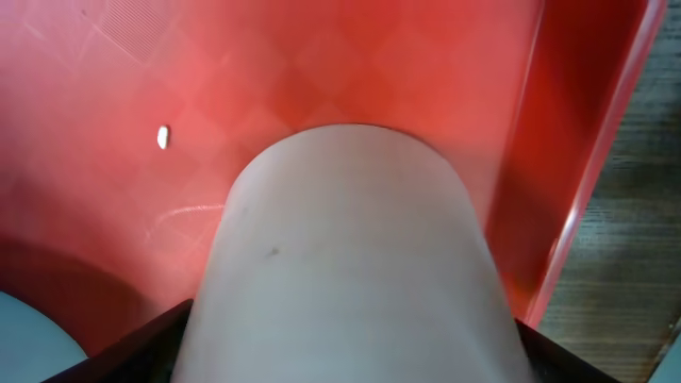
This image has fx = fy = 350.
[request] When you look at this photo, can you tell me which of the two, the pink cup at (351,267) or the surface at (621,264), is positioned farther away from the camera that took it?
[reply] Probably the surface at (621,264).
[request] What's the z-distance of the surface at (173,76) from the camera?
[reply] 8.6 cm, roughly.
[request] how far away is the surface at (206,83) from the camera in this shot
[reply] I'd say 8.7 cm.
